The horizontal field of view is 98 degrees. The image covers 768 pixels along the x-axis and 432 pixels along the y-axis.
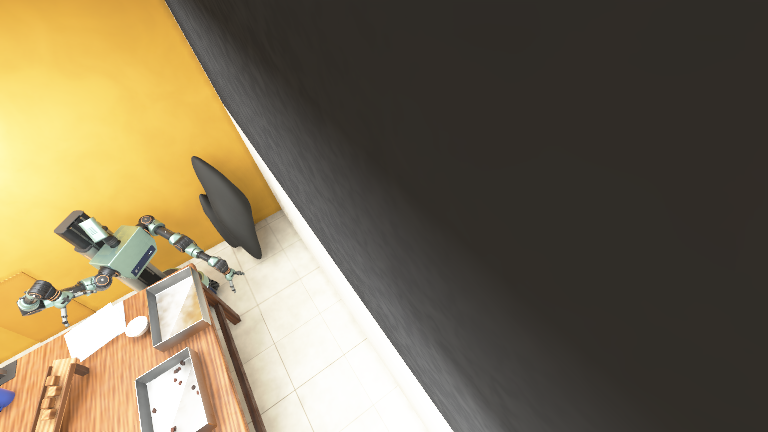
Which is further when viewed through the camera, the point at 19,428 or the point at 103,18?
the point at 103,18

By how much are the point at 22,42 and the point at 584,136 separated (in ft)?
9.251

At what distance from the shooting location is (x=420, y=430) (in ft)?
6.848

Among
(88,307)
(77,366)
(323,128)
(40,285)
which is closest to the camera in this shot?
(323,128)

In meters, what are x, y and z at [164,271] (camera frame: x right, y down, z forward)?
(-1.883, 0.476, 2.877)

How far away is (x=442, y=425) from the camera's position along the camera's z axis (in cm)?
118.1

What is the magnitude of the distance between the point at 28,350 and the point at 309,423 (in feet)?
8.626

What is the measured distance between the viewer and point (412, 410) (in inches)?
85.17

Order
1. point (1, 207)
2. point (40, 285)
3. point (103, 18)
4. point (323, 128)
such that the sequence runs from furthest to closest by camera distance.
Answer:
1. point (1, 207)
2. point (103, 18)
3. point (40, 285)
4. point (323, 128)

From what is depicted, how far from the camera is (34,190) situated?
224.6 cm

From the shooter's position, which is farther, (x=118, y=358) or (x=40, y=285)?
(x=118, y=358)

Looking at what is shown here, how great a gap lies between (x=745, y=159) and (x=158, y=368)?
2229mm

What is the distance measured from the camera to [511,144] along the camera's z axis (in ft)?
0.531

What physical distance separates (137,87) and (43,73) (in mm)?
442

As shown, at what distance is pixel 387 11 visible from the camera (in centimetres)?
19.1

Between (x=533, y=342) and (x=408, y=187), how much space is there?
0.157 metres

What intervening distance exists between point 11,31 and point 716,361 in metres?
2.880

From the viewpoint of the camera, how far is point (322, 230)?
110.3 cm

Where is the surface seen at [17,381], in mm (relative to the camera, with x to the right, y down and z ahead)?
(-2052, 926, 1878)

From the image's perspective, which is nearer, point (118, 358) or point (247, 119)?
point (247, 119)

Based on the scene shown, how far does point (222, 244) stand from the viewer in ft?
10.898

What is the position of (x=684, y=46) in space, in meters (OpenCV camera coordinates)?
(0.080, -0.045, 0.089)

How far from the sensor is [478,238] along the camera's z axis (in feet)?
0.781
